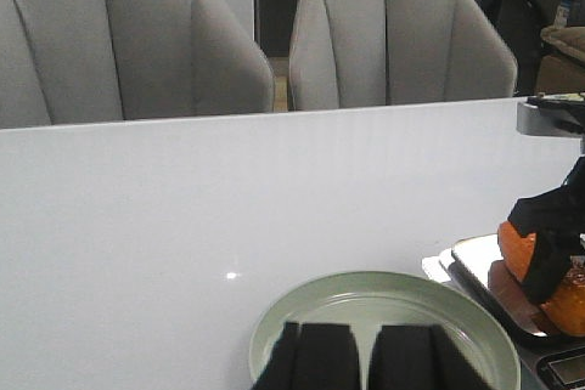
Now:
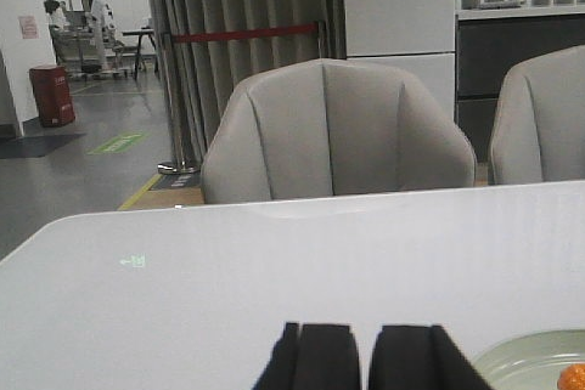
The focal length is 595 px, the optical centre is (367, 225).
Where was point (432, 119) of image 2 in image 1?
[228, 32]
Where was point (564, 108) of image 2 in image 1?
[358, 27]
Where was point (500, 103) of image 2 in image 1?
[297, 18]
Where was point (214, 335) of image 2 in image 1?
out of view
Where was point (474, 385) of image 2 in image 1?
on the gripper
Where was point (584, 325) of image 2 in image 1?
[363, 260]
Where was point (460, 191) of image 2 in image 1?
[258, 117]
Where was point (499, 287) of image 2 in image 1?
[292, 225]
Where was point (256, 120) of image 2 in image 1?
[21, 24]
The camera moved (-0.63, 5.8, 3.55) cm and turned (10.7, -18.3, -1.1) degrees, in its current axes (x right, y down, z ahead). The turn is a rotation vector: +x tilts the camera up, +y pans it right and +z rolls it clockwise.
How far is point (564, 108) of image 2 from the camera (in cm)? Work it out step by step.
Same point in image 1: (358, 27)
Lens distortion: small
Without the rotation = (358, 27) rotated by (-10.7, 18.3, 1.1) degrees = (553, 141)
Shift in y = 141 - 108 = 33 px
Pixels from centre = 141 - 225 = -84 px
Depth = (focal length * move down - pixels from centre * move ahead) / shift = (595 * 5.8 - (-84) * 3.55) / 33 = (3451 - (-298.2)) / 33 = 3749.2 / 33 = 113.6 cm
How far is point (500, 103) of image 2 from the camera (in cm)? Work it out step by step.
Same point in image 1: (297, 18)
Lens distortion: small
Without the rotation = (297, 18) rotated by (-10.7, 18.3, 1.1) degrees = (491, 136)
Shift in y = 136 - 103 = 33 px
Pixels from centre = 136 - 225 = -89 px
Depth = (focal length * move down - pixels from centre * move ahead) / shift = (595 * 5.8 - (-89) * 3.55) / 33 = (3451 - (-315.95)) / 33 = 3766.95 / 33 = 114.1 cm
